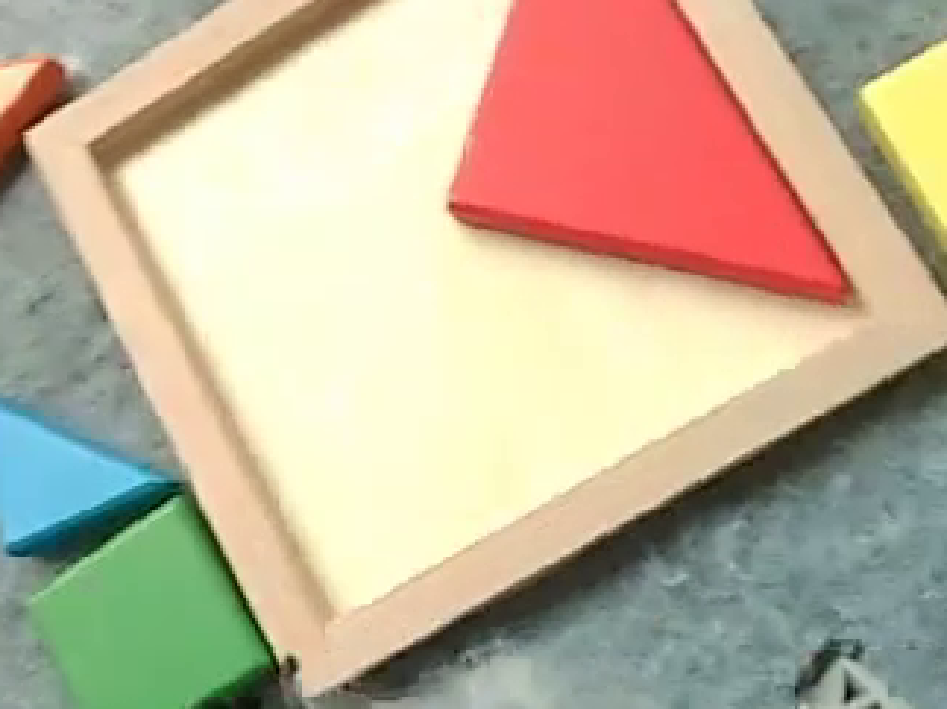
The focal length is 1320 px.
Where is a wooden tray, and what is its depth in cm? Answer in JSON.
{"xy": [174, 402], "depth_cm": 23.4}
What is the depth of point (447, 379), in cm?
22.9
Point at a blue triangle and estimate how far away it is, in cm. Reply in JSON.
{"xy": [45, 476], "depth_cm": 24.0}
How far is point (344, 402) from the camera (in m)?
0.233
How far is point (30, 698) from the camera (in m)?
0.246
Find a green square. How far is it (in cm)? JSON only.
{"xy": [145, 625], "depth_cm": 23.1}
